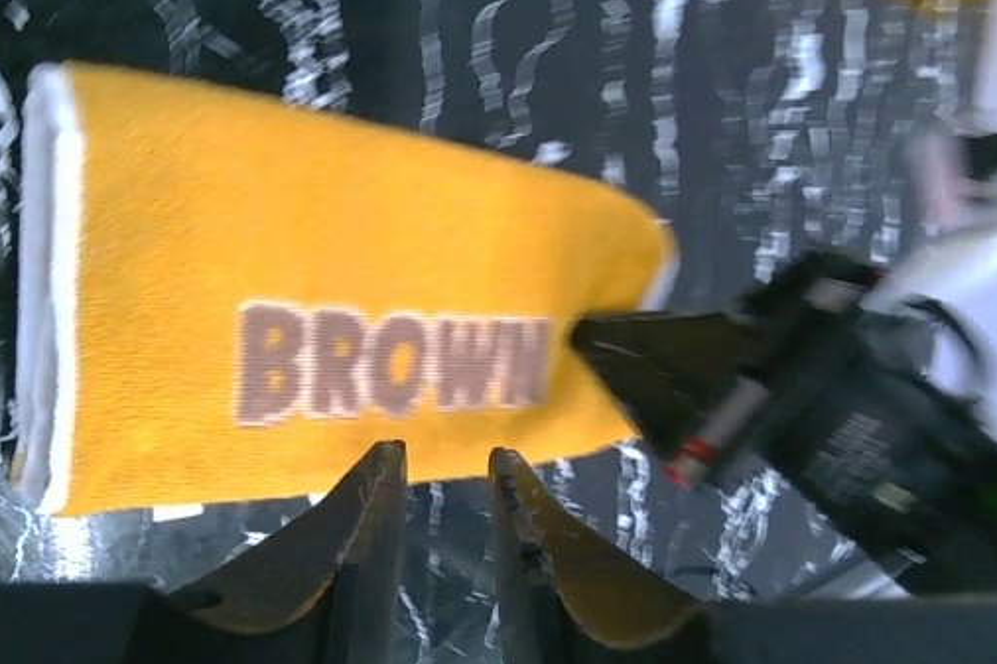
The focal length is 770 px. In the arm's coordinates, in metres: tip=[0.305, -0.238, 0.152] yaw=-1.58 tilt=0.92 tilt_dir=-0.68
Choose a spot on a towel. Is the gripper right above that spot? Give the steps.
Towel: at (270, 288)
Where the gripper would land: (226, 373)
Offset right in the picture ≈ 0.016 m
Offset up in the picture ≈ 0.024 m
Picture right, in the arm's axes = (cos(yaw), sin(yaw)) = (cos(-1.58), sin(-1.58)) = (-0.009, -1.000)
Picture up, in the arm's axes = (-sin(yaw), cos(yaw)) = (1.000, -0.009)
Move = offset right × picture right + offset up × picture up = 0.016 × (-0.009, -1.000) + 0.024 × (1.000, -0.009) = (0.024, -0.016) m
New position = tip + move = (0.305, -0.238) + (0.024, -0.016) = (0.329, -0.254) m
Distance to move = √(0.024² + (-0.016)²) = 0.029 m
Lined up (within 0.02 m)? 0.029 ≥ 0.02, so no
